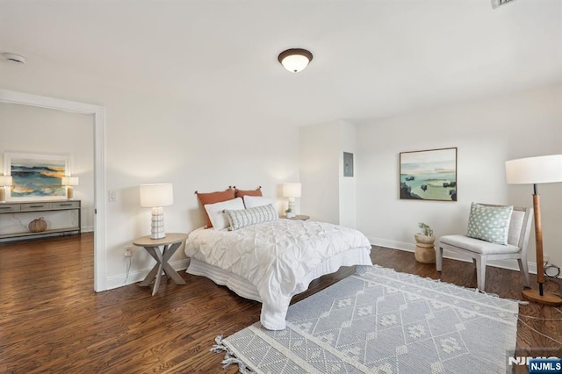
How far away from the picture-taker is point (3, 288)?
2986 millimetres

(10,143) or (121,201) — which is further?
(10,143)

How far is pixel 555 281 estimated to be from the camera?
10.0 feet

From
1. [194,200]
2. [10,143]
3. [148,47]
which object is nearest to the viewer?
[148,47]

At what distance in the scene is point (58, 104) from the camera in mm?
2672

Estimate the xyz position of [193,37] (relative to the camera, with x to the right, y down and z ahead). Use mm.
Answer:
(-750, -1286, 2148)

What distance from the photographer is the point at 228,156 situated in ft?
13.8

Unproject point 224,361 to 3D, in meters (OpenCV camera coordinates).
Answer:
(-0.39, 1.20, 1.72)

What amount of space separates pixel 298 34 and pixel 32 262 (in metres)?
5.23

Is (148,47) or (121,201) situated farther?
(121,201)

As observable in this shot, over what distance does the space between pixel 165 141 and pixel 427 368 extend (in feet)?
11.9

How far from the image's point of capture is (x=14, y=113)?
547 cm

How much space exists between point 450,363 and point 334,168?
3.50m

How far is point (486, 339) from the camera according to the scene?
6.29 ft

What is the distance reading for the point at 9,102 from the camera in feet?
8.30

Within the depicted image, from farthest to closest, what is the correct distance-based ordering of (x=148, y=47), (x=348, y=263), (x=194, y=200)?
(x=194, y=200) → (x=348, y=263) → (x=148, y=47)

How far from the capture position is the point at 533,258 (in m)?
3.36

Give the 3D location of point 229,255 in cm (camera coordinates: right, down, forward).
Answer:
(-56, 75, 271)

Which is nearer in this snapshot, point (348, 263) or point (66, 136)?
point (348, 263)

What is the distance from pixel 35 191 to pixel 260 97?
19.6 ft

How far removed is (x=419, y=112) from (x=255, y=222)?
132 inches

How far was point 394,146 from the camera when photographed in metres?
4.62

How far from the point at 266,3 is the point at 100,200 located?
275 centimetres
